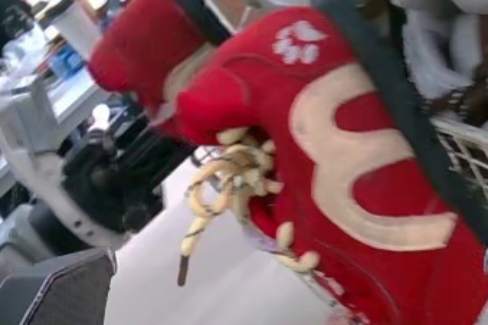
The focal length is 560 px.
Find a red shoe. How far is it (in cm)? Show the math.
Position in the image: (372, 212)
Endpoints: (278, 254), (434, 138)
Apparent size = √((434 − 278)² + (254 − 138)²) = 194 px
Physical size ≈ 6.5 cm
Distance from the camera = focal length × physical size / apparent size = 560 × 6.5 / 194 = 18.8 cm
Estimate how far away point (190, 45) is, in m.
0.278
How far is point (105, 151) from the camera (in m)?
0.327
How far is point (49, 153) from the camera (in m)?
0.337
